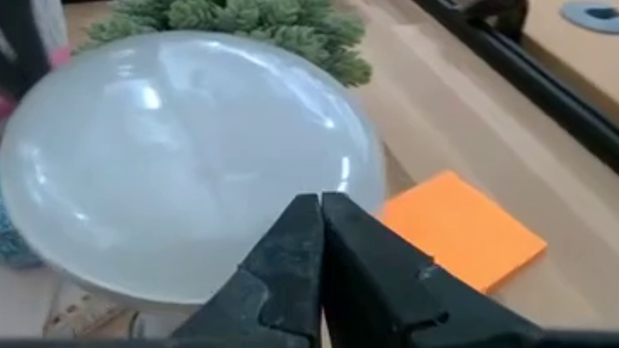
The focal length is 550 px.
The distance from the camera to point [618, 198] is 0.39 meters.
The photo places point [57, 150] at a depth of 0.14 meters.
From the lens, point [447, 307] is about 0.07 meters away.
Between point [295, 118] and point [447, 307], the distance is 0.09 meters.
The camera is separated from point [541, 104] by 0.45 meters.
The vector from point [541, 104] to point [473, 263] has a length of 0.18 meters.
